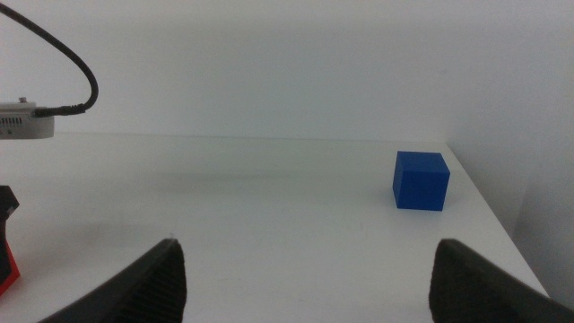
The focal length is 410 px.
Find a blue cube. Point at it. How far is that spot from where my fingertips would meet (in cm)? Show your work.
Where the fingertips would meet: at (309, 268), depth ≈ 11.9 cm
Blue cube: at (421, 170), depth ≈ 45.1 cm
Forward = object depth - fingertip depth = 45.1 - 11.9 = 33.2 cm
Right of the fingertips ≈ 14.3 cm
Down from the fingertips ≈ -2.1 cm
Straight-line distance = √(forward² + right² + down²) = √(33.2² + 14.3² + (-2.1)²) = 36.2 cm
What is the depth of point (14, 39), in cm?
61.1
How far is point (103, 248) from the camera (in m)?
0.403
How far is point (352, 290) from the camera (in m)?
0.362
